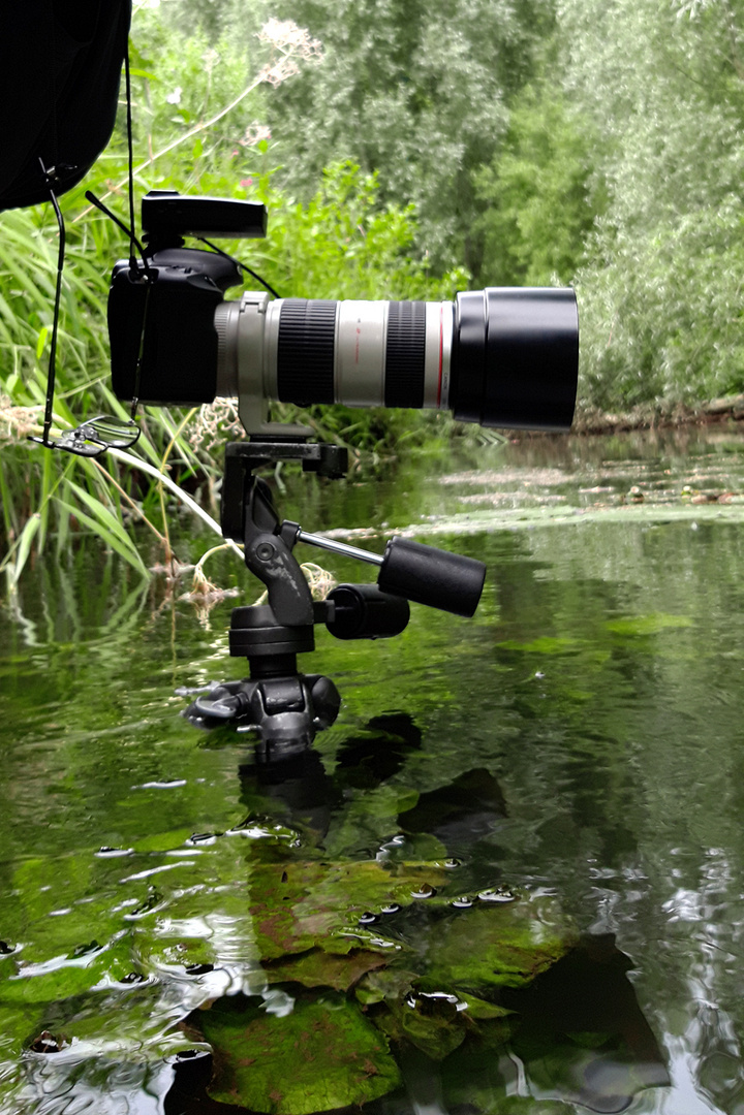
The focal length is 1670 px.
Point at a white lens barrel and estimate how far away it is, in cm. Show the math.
Pixel: (333, 352)
Edge pixels: (219, 352), (451, 352)
Size in pixels = 451 - 219 = 232 px
Physical size ≈ 16.9 cm
Depth = focal length · physical size / size in pixels = 1670 · 16.9 / 232 = 121.7 cm
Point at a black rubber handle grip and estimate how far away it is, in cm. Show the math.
Pixel: (432, 576)
Edge pixels: (382, 561), (481, 591)
Size in pixels = √((481 - 382)² + (591 - 561)²) = 103 px
Physical size ≈ 7.6 cm
Depth = focal length · physical size / size in pixels = 1670 · 7.6 / 103 = 123.2 cm
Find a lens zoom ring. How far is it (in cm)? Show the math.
Pixel: (405, 354)
Edge pixels: (403, 406), (407, 303)
Size in pixels = √((407 - 403)² + (406 - 303)²) = 103 px
Physical size ≈ 7.5 cm
Depth = focal length · physical size / size in pixels = 1670 · 7.5 / 103 = 121.6 cm
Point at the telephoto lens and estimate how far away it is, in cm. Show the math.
Pixel: (408, 354)
Edge pixels: (218, 348), (576, 361)
Size in pixels = √((576 - 218)² + (361 - 348)²) = 358 px
Physical size ≈ 26.0 cm
Depth = focal length · physical size / size in pixels = 1670 · 26.0 / 358 = 121.3 cm
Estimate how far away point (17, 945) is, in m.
0.938
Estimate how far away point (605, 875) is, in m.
0.970
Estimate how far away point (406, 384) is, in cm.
121.3
